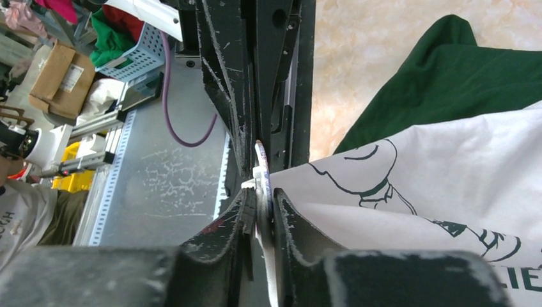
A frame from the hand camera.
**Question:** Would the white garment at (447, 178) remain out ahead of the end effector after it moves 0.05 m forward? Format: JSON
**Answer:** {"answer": true}

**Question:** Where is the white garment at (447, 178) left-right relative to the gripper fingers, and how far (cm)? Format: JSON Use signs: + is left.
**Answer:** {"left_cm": -17.9}

